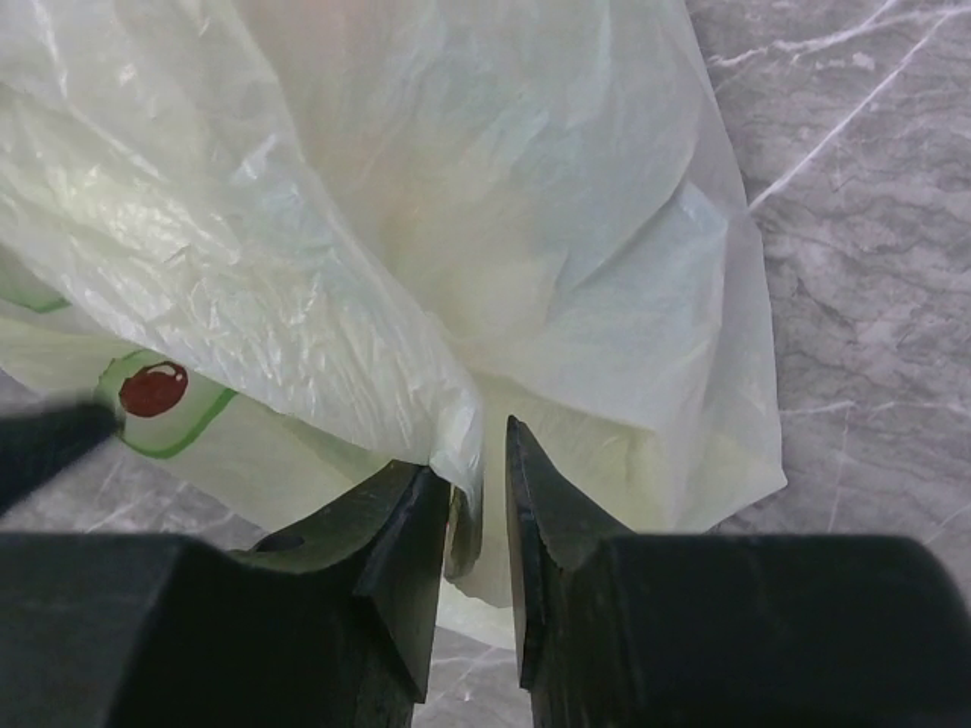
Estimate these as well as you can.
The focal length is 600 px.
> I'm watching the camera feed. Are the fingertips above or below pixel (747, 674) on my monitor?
above
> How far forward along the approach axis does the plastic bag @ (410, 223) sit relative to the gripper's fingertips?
about 11.6 cm
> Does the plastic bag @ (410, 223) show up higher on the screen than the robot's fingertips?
yes
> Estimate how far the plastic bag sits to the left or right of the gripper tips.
3.1 cm to the left
